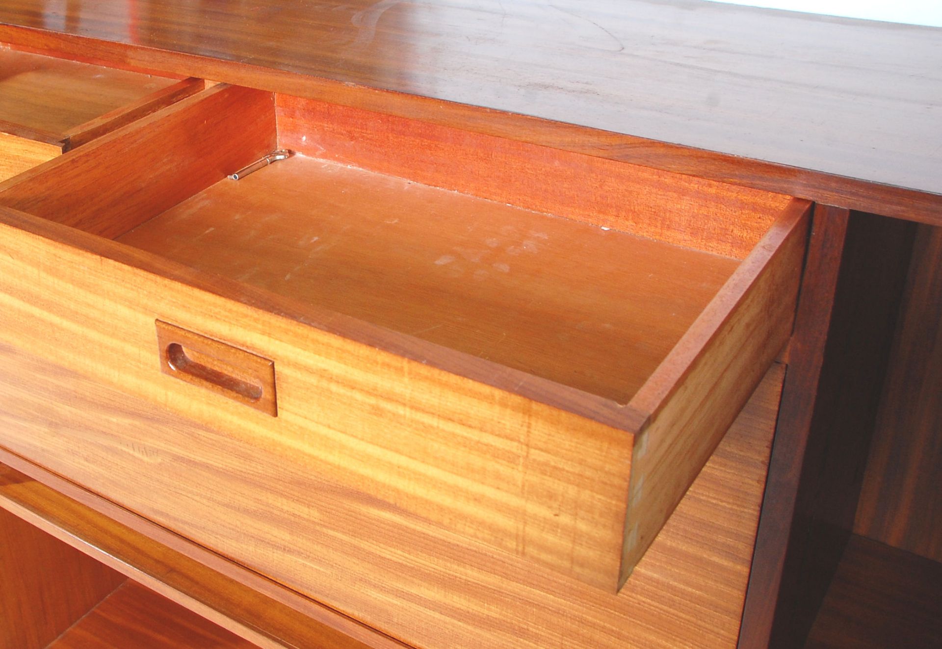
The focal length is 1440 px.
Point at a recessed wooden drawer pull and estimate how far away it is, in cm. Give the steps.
Pixel: (218, 367)
Opposite edges: (157, 338), (274, 394)
Size in pixels = √((274 − 157)² + (394 − 338)²) = 130 px
True size ≈ 8.5 cm
Distance from the camera = focal length × true size ÷ size in pixels = 1440 × 8.5 ÷ 130 = 94.2 cm
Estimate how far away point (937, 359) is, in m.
1.350
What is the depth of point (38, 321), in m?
1.023
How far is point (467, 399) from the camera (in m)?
0.845
